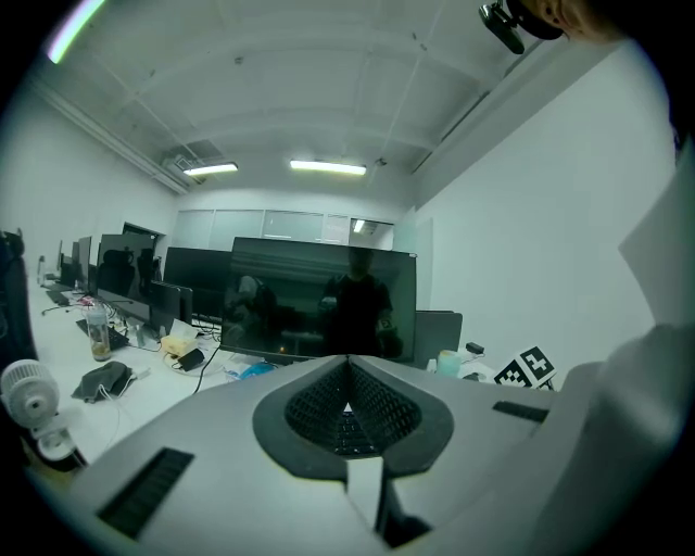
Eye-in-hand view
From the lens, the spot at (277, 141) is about 288.6 cm away.
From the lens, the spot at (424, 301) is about 251.7 cm away.
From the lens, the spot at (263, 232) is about 340.5 cm away.
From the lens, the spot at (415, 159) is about 331.2 cm away.
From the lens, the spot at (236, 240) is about 52.9 cm away.
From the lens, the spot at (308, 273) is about 52.9 cm away.
